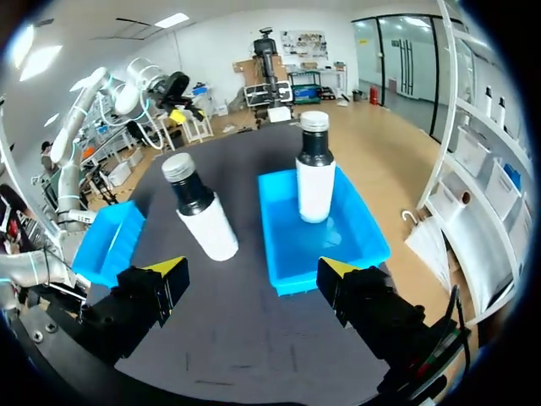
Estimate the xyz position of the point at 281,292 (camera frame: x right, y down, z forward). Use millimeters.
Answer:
(31, 138, 234)

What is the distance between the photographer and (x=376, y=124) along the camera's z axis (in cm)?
228.8

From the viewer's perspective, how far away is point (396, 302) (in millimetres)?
47

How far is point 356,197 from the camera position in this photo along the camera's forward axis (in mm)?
284

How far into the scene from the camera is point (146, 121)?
0.52 metres

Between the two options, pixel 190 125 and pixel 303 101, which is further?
pixel 303 101

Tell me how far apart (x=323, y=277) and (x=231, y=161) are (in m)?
0.52

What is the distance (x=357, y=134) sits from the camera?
82.97 inches

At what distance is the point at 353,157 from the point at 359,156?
7.9 cm

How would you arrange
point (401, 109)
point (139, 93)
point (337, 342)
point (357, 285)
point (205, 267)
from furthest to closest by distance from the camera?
point (401, 109) → point (139, 93) → point (205, 267) → point (337, 342) → point (357, 285)

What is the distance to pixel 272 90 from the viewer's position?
2153 millimetres

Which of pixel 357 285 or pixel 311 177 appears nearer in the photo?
pixel 357 285

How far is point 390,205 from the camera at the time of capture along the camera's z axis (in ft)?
3.98

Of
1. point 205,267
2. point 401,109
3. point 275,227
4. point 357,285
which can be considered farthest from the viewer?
point 401,109

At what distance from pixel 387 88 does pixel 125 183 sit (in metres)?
5.43

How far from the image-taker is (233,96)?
3.67m

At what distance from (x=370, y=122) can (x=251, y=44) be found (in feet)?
9.81

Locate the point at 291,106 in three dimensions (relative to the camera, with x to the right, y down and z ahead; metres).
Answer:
(0.599, -1.807, 3.160)

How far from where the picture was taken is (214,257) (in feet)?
1.01

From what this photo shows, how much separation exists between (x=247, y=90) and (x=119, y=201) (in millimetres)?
2962

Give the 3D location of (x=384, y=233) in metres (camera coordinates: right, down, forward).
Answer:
(0.897, 0.261, 1.057)

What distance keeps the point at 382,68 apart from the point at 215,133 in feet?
12.70

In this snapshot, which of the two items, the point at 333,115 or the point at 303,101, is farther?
the point at 303,101
